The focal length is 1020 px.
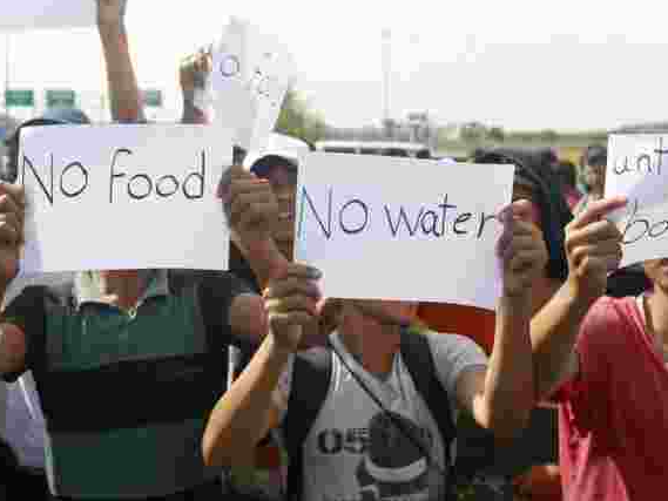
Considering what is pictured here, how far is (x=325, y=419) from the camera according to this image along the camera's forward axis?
212 cm

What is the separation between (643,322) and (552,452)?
0.54m

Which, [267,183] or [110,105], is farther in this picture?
[110,105]

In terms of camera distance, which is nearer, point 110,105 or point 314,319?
point 314,319

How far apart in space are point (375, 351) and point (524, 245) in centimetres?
44

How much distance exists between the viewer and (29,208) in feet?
6.45

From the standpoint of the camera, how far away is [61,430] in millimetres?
2211

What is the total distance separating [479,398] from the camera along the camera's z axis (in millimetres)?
2082

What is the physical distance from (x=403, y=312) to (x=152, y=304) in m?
0.56

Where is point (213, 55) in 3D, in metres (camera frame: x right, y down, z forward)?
(-0.42, -0.67, 3.46)

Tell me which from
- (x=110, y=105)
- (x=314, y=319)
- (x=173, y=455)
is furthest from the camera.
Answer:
(x=110, y=105)

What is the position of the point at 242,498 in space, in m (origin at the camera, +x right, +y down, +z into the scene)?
(-0.24, 0.64, 2.68)

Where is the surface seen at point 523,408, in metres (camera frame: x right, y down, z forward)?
(0.36, 0.30, 1.99)

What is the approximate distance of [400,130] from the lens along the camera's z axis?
128 feet

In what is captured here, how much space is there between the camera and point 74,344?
2204mm

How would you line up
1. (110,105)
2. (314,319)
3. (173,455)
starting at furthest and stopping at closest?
(110,105), (173,455), (314,319)

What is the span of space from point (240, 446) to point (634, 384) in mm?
801

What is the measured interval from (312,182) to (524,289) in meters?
0.45

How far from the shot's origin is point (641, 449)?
2.11 meters

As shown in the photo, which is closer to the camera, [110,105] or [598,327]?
[598,327]

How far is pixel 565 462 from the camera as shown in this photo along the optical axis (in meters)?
2.28

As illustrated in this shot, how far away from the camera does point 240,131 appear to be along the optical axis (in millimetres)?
3525

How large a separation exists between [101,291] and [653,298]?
1215 mm
